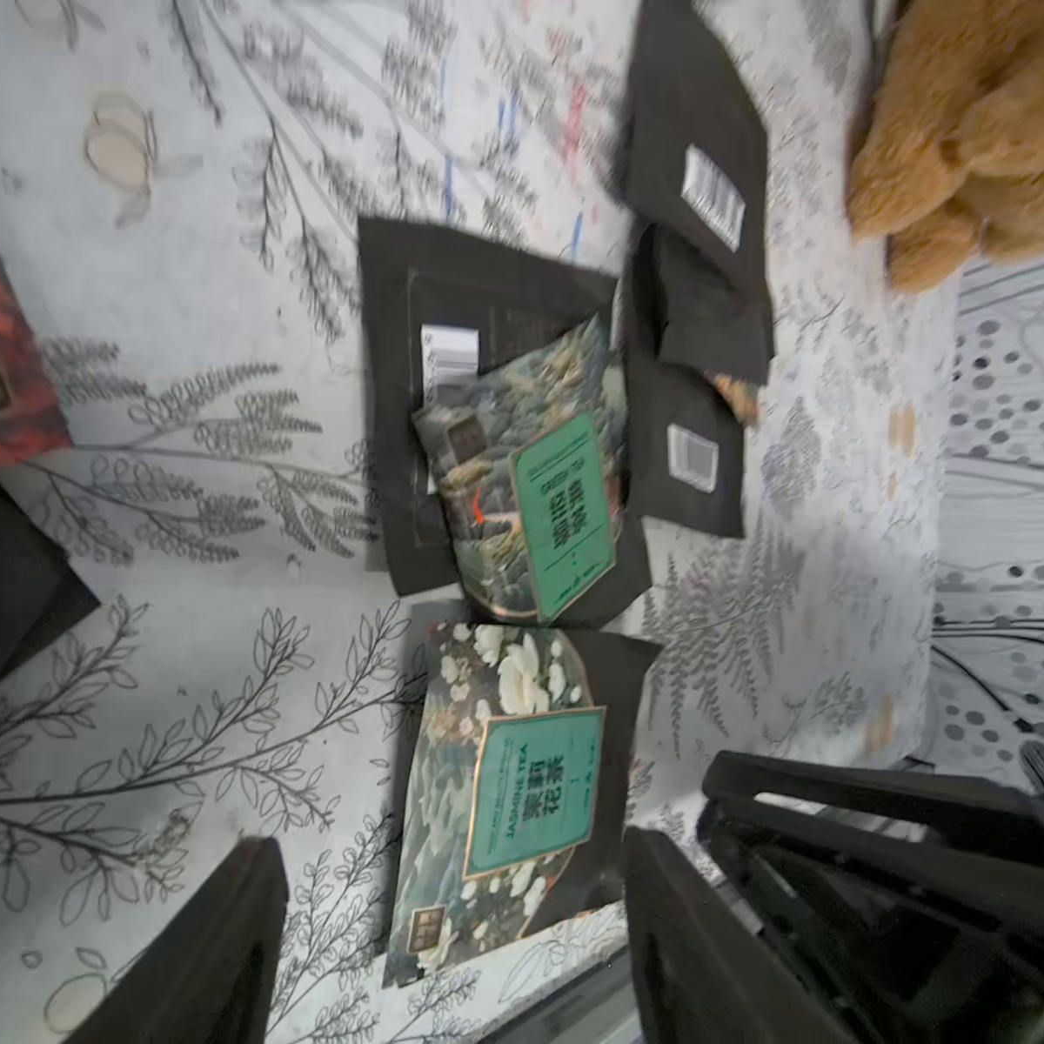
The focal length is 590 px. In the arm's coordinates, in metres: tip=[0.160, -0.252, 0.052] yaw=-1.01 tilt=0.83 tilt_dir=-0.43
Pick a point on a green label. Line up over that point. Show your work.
Green label: at (539, 755)
Where the gripper would land: (309, 768)
Error right in the image ≈ 0.064 m
Error up in the image ≈ -0.012 m, after correcting for the viewing angle (in raw pixels, the point is above the landing spot)
Image right, in the arm's axes = (cos(yaw), sin(yaw)) = (cos(-1.01), sin(-1.01)) = (0.532, -0.847)
Image up, in the arm's axes = (-sin(yaw), cos(yaw)) = (0.847, 0.532)
Move = error right * image right + error up * image up = 0.064 * (0.532, -0.847) + (-0.012) * (0.847, 0.532) = (0.024, -0.061) m
Target = tip + move = (0.160, -0.252) + (0.024, -0.061) = (0.184, -0.313) m
Distance to move = sqrt(0.024^2 + (-0.061)^2) = 0.066 m
Lined up before the move (within 0.02 m)? 0.066 >= 0.02, so no
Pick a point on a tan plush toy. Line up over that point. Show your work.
Tan plush toy: at (1033, 92)
Where the gripper would land: (309, 768)
Error right in the image ≈ 0.328 m
Error up in the image ≈ 0.226 m
Image right, in the arm's axes = (cos(yaw), sin(yaw)) = (cos(-1.01), sin(-1.01)) = (0.532, -0.847)
Image up, in the arm's axes = (-sin(yaw), cos(yaw)) = (0.847, 0.532)
Move = error right * image right + error up * image up = 0.328 * (0.532, -0.847) + 0.226 * (0.847, 0.532) = (0.366, -0.158) m
Target = tip + move = (0.160, -0.252) + (0.366, -0.158) = (0.526, -0.410) m
Distance to move = sqrt(0.366^2 + (-0.158)^2) = 0.399 m
Lined up before the move (within 0.02 m)? 0.399 >= 0.02, so no
